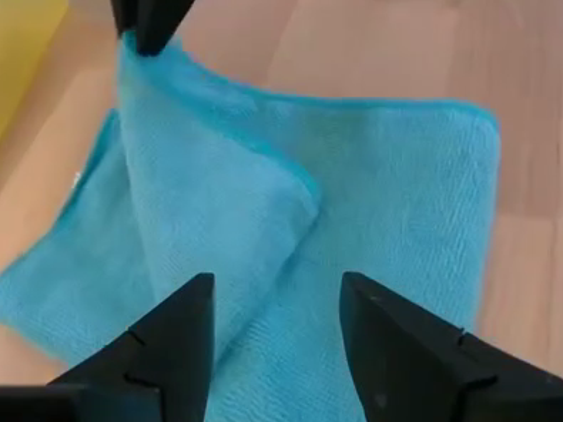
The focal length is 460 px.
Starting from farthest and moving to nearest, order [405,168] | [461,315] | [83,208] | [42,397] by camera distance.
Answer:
1. [83,208]
2. [405,168]
3. [461,315]
4. [42,397]

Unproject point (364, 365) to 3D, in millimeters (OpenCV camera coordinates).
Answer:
(15, 29, 89)

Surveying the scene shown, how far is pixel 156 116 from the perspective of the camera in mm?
188

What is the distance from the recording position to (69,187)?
25.0 cm

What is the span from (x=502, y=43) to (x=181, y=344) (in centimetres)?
23.5

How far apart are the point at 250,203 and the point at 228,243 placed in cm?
1.9

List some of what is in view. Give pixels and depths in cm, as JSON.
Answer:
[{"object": "peak", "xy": [147, 57], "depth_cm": 19.3}]

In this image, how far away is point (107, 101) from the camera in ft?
0.927

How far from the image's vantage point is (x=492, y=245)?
0.613 ft

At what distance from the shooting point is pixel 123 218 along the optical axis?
9.00 inches

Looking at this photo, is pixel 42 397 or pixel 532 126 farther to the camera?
pixel 532 126

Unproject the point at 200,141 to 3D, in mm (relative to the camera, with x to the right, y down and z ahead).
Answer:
(-34, -29, 192)

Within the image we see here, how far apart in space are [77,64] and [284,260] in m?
0.228

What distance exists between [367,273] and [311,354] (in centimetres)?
3.8

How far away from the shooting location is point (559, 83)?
0.222m

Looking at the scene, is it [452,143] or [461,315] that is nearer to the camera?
[461,315]

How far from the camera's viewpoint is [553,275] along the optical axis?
17.7cm

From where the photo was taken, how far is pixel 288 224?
7.31 inches
